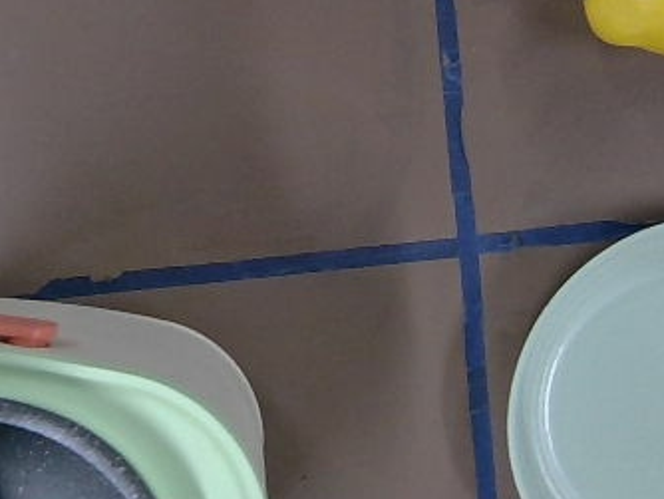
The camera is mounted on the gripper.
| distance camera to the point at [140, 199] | 45.4cm |
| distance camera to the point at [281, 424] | 46.9cm |
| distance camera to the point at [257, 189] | 45.7cm |
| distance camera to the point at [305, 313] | 46.4cm |
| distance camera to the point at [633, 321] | 46.4cm |
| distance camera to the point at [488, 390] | 47.4cm |
